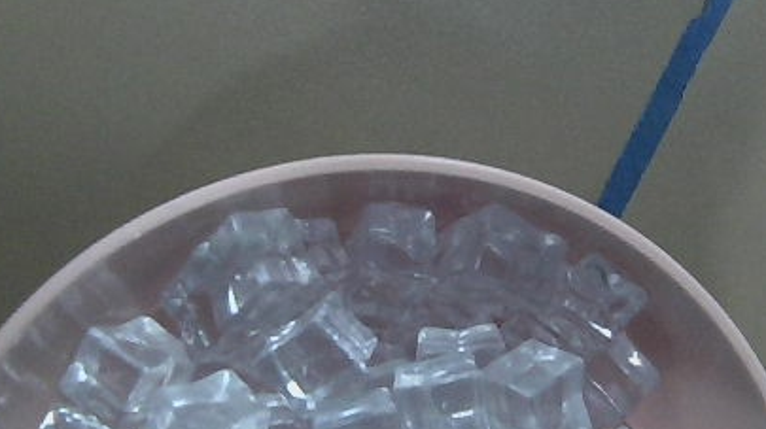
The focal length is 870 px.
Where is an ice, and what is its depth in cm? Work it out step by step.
Pixel: (123, 361)
Edge pixels: (95, 328), (145, 403)
Size in pixels = sqrt((145 - 95)**2 + (403 - 328)**2) = 90 px
Physical size ~ 2.3 cm
Depth = focal length * physical size / size in pixels = 870 * 2.3 / 90 = 22.2 cm
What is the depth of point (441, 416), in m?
0.22
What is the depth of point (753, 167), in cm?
29.5
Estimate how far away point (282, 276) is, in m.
0.21
